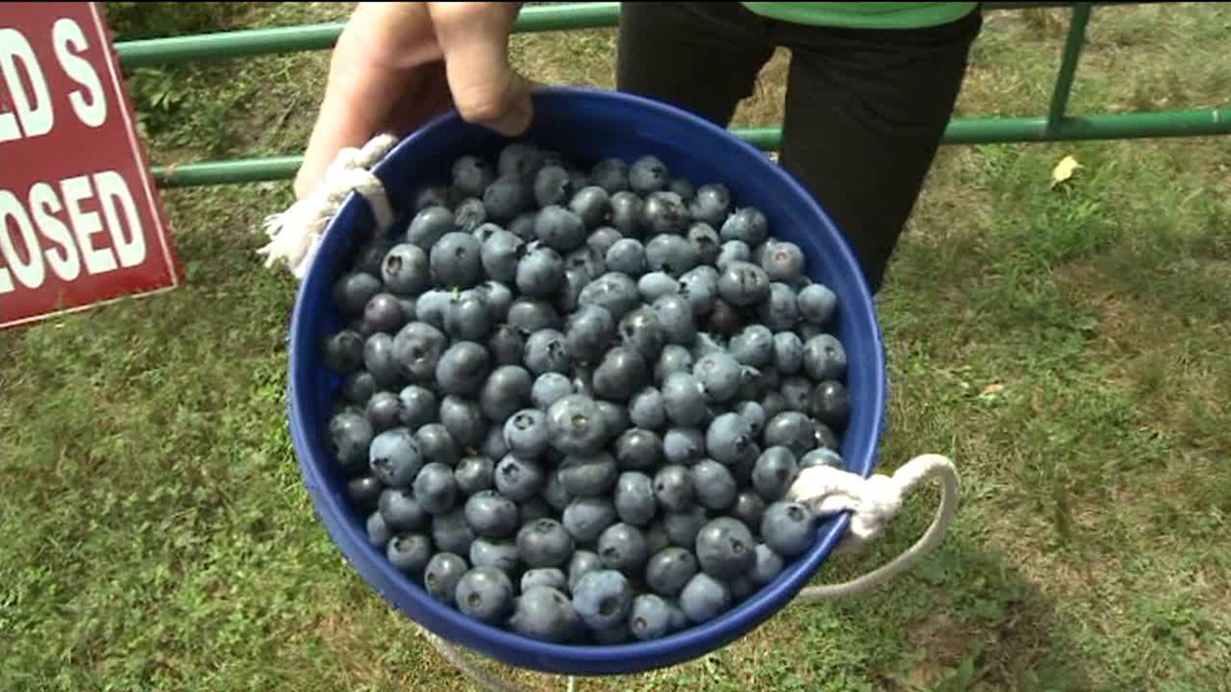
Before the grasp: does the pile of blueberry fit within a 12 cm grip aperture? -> no
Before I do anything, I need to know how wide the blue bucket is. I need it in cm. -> 18.1
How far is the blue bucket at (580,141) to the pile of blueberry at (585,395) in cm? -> 9.3
